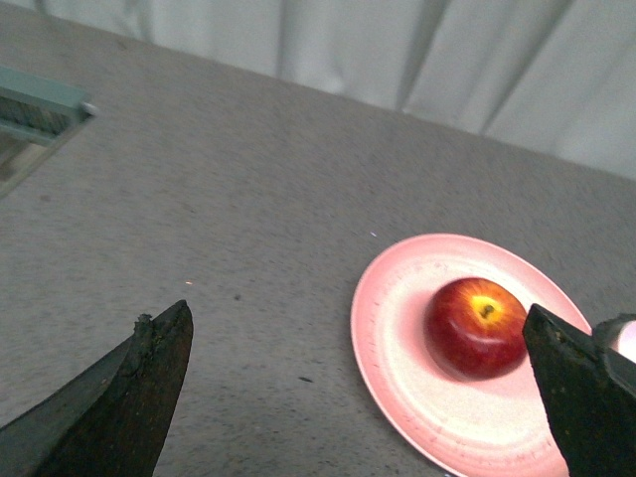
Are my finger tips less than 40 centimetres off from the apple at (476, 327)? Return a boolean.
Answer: true
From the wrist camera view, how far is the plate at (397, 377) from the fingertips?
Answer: 24.9 centimetres
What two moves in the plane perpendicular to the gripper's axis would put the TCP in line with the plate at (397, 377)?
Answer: 5.6 centimetres right, 19.1 centimetres down
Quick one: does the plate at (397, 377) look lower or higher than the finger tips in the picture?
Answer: lower
